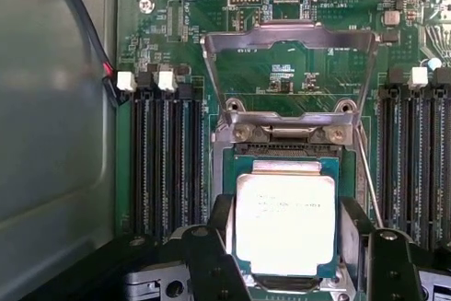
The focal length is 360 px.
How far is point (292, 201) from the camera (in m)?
0.143
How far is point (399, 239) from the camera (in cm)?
10.2
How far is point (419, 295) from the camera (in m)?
0.075
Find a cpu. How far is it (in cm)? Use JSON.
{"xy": [286, 219], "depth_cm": 14.3}
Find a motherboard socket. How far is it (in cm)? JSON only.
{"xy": [286, 139], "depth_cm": 17.7}
